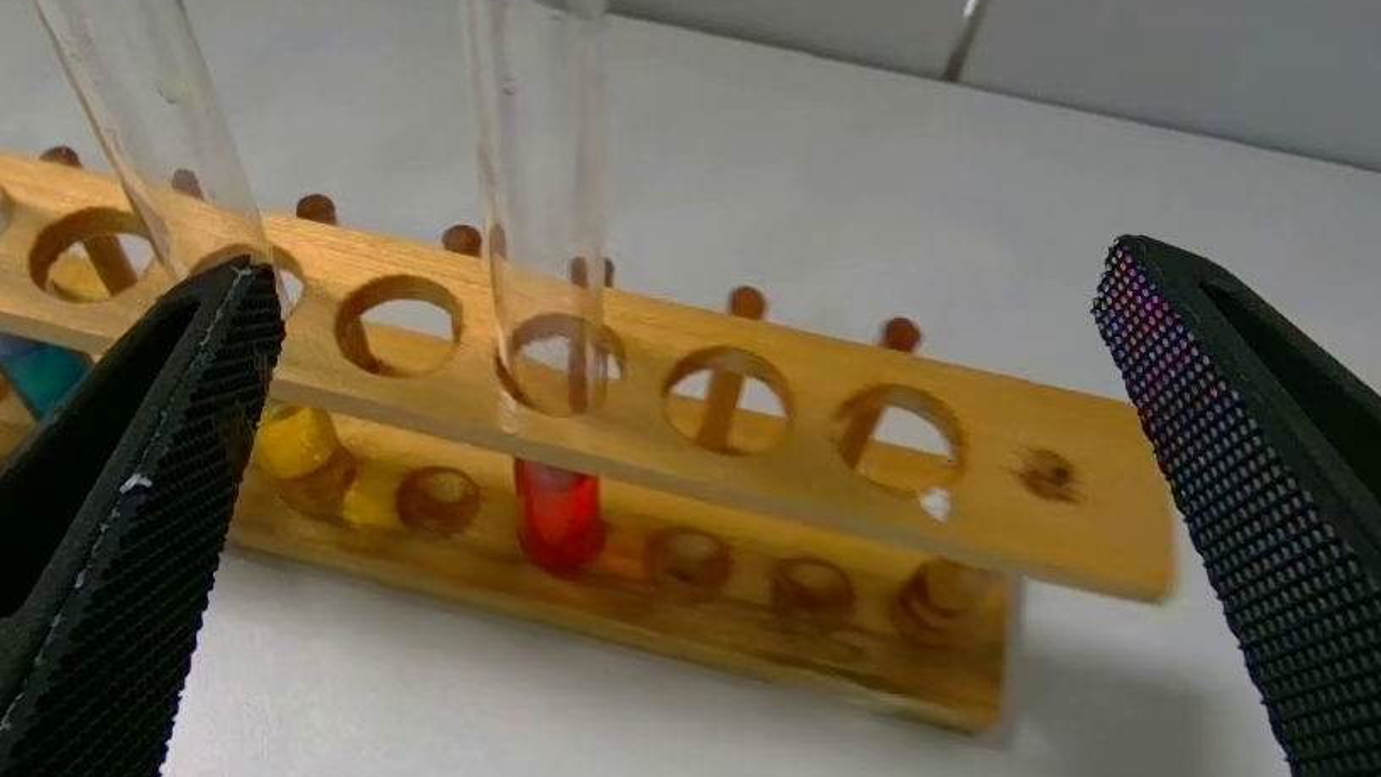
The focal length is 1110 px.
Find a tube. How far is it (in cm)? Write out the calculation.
Pixel: (547, 175)
Edge pixels: (470, 84), (603, 83)
Span in the image = sqrt((603 - 470)**2 + (84 - 83)**2) = 133 px
Physical span ~ 1.7 cm
Distance from the camera = focal length * physical span / span in the image = 1110 * 1.7 / 133 = 14.2 cm
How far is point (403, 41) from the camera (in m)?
0.369
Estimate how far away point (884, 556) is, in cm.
25.2
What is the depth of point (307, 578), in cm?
25.8
